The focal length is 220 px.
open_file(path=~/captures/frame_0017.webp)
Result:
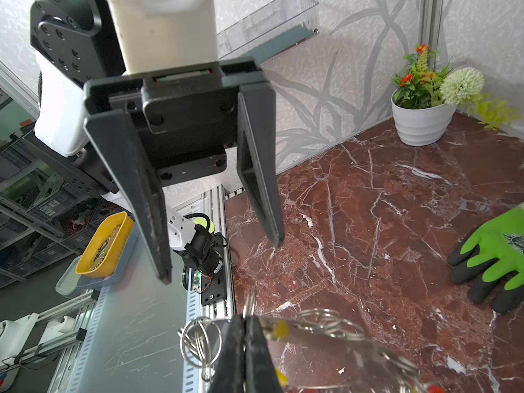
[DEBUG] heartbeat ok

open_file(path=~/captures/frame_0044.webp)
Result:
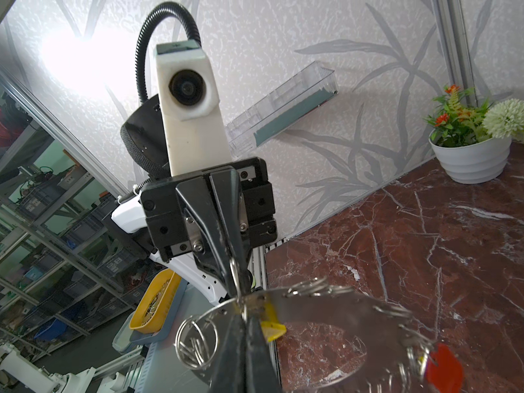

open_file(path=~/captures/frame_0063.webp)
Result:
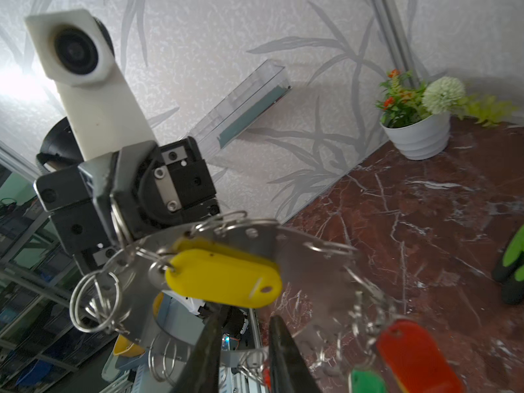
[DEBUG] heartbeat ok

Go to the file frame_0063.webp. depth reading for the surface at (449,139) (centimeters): 59
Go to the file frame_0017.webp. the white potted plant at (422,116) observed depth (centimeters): 54
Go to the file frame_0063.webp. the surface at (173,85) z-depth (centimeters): 60
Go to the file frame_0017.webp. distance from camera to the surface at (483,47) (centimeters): 56
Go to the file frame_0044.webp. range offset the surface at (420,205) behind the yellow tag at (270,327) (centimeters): 49
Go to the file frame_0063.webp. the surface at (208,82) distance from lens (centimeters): 62
